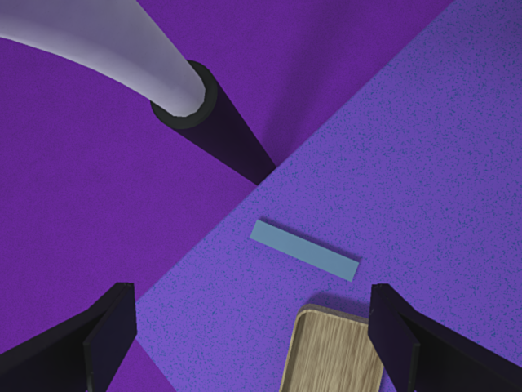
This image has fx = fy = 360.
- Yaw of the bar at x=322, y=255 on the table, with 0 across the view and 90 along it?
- 23 deg.
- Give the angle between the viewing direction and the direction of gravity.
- 10 deg.
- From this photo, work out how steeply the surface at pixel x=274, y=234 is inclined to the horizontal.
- 0 deg.
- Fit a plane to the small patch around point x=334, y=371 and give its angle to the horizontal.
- 0 deg.
